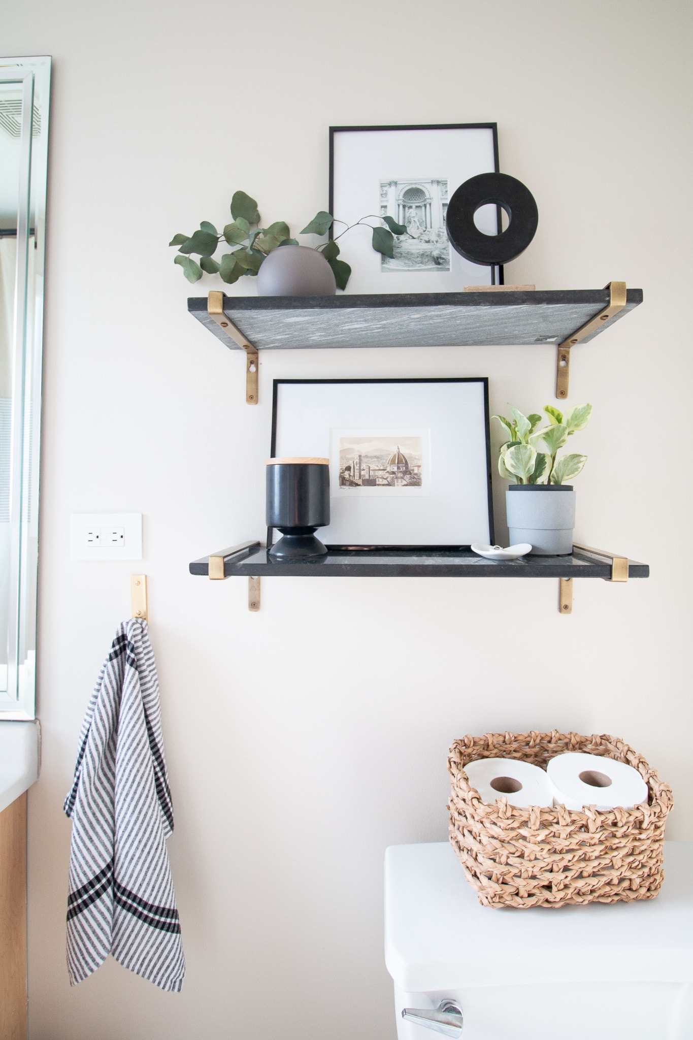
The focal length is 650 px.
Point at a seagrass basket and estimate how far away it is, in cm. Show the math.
Pixel: (558, 832)
Opposite edges: (448, 807), (662, 855)
Apparent size = √((662 - 448)² + (855 - 807)²) = 219 px
Real size ≈ 25.1 cm
Distance from the camera = focal length × real size / apparent size = 650 × 25.1 / 219 = 74.5 cm
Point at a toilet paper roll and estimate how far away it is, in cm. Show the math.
Pixel: (595, 782)
Opposite edges: (547, 772), (647, 791)
Apparent size = √((647 - 547)² + (791 - 772)²) = 102 px
Real size ≈ 12.4 cm
Distance from the camera = focal length × real size / apparent size = 650 × 12.4 / 102 = 79.0 cm
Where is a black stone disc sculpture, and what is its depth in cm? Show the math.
Pixel: (502, 199)
Opposite edges: (455, 250), (528, 188)
Apparent size = √((528 - 455)² + (250 - 188)²) = 96 px
Real size ≈ 12.1 cm
Distance from the camera = focal length × real size / apparent size = 650 × 12.1 / 96 = 81.9 cm
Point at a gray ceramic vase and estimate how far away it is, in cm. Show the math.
Pixel: (295, 273)
Opposite edges: (258, 271), (333, 274)
Apparent size = √((333 - 258)² + (274 - 271)²) = 75 px
Real size ≈ 9.5 cm
Distance from the camera = focal length × real size / apparent size = 650 × 9.5 / 75 = 82.3 cm
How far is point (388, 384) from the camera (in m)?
0.935
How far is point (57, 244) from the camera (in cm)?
95.7
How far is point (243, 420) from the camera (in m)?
0.954
